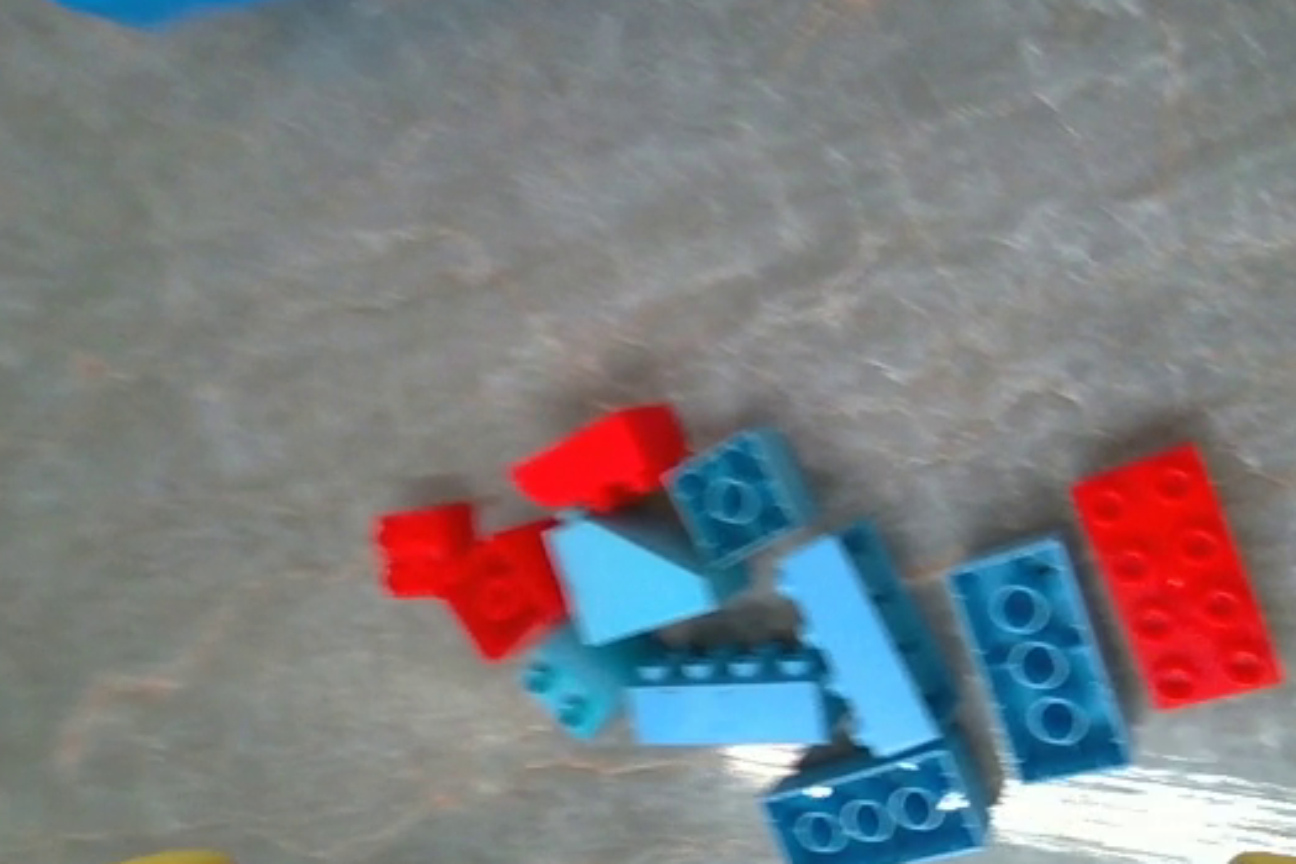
If every pixel's y were replaced by height minus y, which side would the small light-blue studded plastic brick at pixel (1018, 596) land on, left or right? Answer: Right.
If this photo were flipped left to right, which half would the light blue brick at pixel (865, 620) appear in, right or left? Answer: Left.
To centre the light blue brick at pixel (865, 620) in the next shot, should the wrist yaw right or left? Answer: Right.
After a vertical flip (top swapped with bottom), which half of the image would the small light-blue studded plastic brick at pixel (1018, 596) be in, right or left? Answer: Right.
